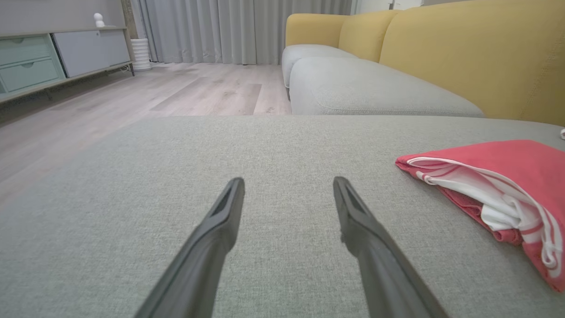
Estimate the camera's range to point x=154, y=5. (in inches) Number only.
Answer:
123
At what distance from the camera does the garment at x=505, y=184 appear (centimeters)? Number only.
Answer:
19
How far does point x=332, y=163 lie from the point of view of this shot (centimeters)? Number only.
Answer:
29
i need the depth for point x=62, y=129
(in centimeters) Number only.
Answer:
129
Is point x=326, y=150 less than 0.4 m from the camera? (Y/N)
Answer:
Y.
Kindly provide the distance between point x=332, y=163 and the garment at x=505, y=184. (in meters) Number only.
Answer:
0.17
